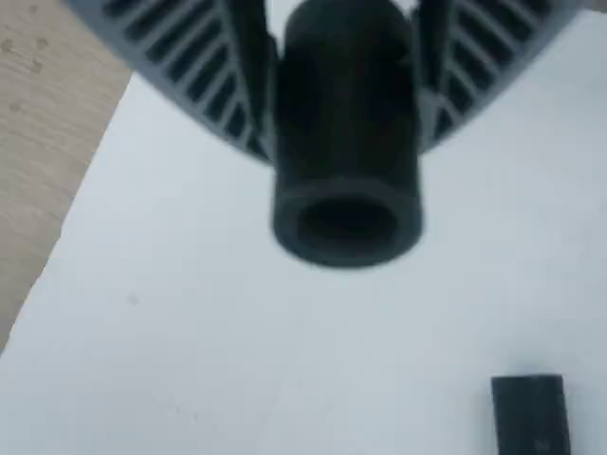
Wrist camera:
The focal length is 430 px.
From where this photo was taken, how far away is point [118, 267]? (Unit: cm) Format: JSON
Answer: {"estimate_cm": 24.1}
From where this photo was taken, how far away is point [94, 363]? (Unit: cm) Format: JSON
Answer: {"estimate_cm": 24.1}
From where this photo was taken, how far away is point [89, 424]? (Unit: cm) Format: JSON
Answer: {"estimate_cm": 24.1}
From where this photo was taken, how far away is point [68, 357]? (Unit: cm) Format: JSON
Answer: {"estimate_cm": 23.9}
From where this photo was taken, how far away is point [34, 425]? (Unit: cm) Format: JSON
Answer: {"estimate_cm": 23.7}
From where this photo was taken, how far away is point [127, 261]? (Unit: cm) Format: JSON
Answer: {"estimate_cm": 24.2}
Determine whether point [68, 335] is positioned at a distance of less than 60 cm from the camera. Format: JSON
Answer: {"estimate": true}
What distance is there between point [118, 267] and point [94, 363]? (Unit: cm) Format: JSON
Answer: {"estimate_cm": 5.5}
